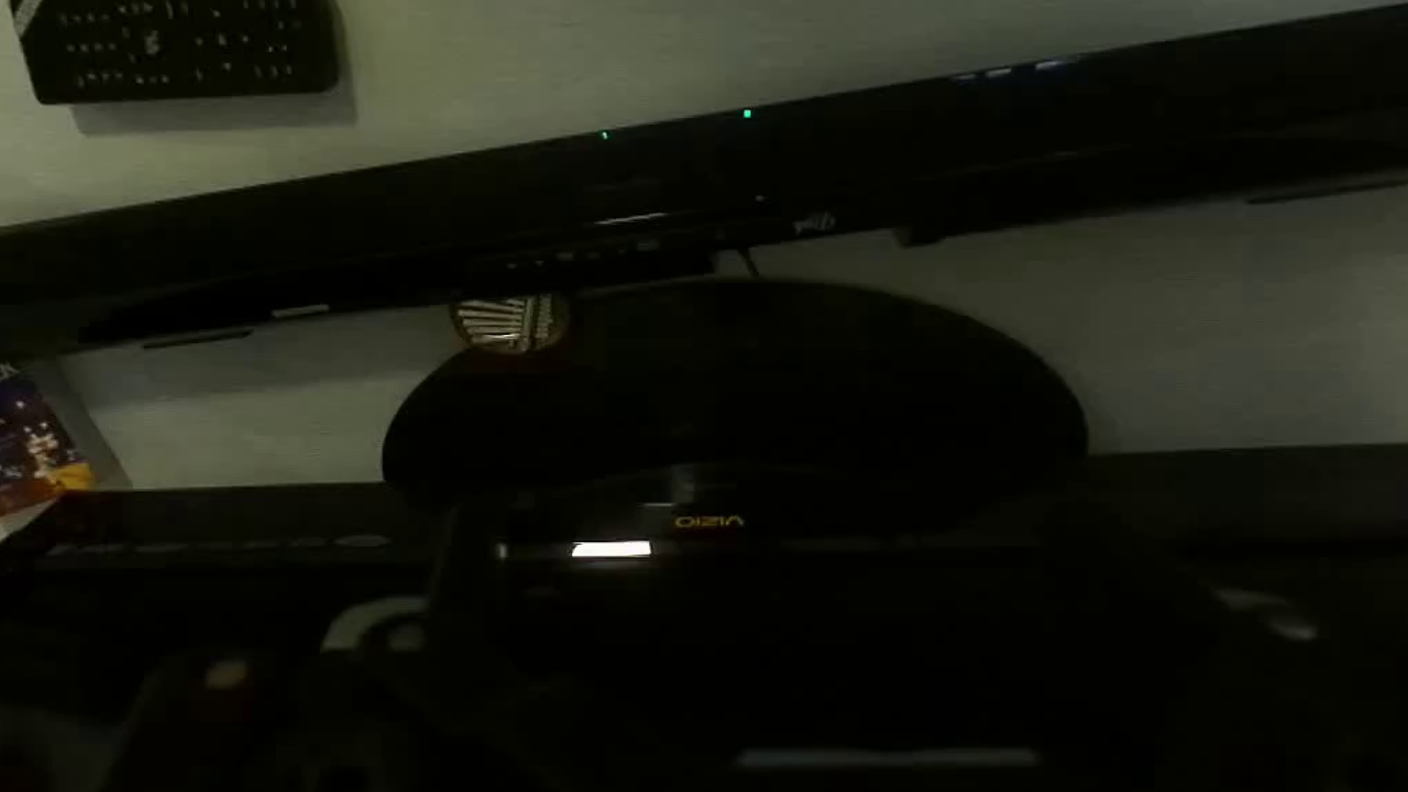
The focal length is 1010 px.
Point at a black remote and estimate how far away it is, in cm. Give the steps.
Location: (202, 37)
Endpoints: (22, 48), (333, 33)
Apparent size = √((333 − 22)² + (48 − 33)²) = 311 px
Physical size ≈ 16.2 cm
Distance from the camera = focal length × physical size / apparent size = 1010 × 16.2 / 311 = 52.6 cm
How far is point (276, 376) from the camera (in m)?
0.61
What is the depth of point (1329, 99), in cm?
42.6
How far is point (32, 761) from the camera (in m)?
0.40
